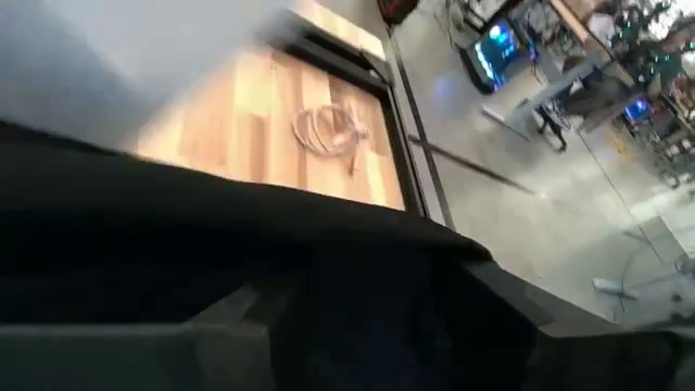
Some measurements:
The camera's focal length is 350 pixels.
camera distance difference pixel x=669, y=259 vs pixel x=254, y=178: 309 cm
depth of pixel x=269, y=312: 6 cm
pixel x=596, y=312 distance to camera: 236 cm
